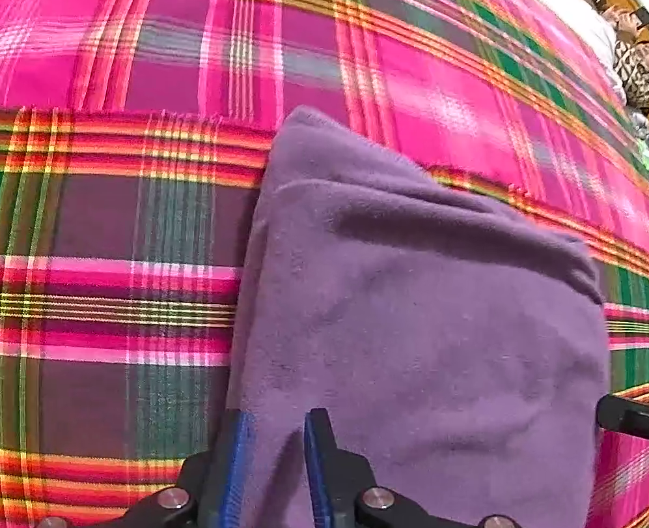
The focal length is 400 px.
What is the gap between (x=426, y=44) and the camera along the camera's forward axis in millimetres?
250

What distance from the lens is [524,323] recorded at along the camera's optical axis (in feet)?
0.507

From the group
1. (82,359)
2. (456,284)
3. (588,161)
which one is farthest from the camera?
(588,161)

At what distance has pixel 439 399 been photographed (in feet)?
0.449

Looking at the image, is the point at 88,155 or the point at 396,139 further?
the point at 396,139

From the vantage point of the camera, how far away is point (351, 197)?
0.132 metres

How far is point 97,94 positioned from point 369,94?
0.462 feet

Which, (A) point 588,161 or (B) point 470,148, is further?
(A) point 588,161

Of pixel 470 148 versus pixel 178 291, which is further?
pixel 470 148

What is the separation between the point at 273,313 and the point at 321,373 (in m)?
0.025

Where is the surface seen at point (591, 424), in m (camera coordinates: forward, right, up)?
(0.162, 0.142, -0.076)

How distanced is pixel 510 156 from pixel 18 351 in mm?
298

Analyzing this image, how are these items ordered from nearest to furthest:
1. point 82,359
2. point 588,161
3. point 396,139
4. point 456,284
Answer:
point 82,359, point 456,284, point 396,139, point 588,161

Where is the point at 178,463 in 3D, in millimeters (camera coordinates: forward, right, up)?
(128, -53, -74)

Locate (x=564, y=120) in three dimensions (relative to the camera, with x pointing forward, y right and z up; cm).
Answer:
(31.2, 22.8, 14.0)

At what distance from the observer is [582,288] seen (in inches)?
6.93

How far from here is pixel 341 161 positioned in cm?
14.5

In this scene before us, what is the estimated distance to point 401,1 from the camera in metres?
0.257

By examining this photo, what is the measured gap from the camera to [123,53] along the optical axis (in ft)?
0.520

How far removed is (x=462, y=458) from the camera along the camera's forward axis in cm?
13.5

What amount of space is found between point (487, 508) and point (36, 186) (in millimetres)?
230

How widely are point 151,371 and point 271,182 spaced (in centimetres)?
8.3

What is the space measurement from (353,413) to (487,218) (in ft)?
0.301
